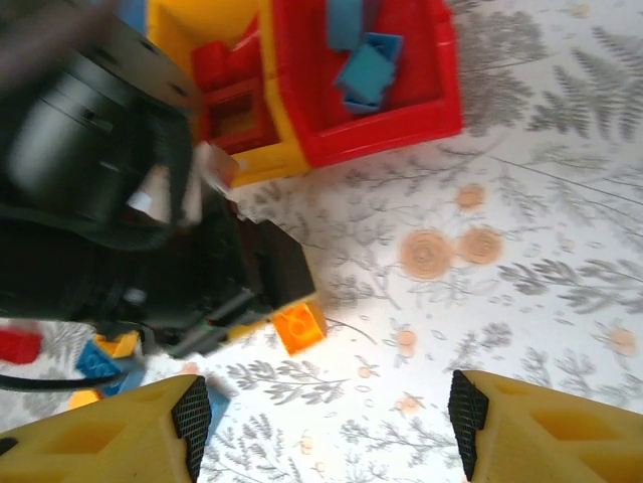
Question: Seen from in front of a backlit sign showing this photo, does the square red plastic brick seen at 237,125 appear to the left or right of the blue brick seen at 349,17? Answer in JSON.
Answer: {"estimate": "left"}

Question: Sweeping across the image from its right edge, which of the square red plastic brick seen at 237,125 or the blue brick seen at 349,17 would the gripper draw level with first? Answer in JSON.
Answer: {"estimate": "the blue brick"}

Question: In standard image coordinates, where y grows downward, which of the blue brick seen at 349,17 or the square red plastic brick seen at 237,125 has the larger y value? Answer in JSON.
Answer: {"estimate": "the square red plastic brick"}

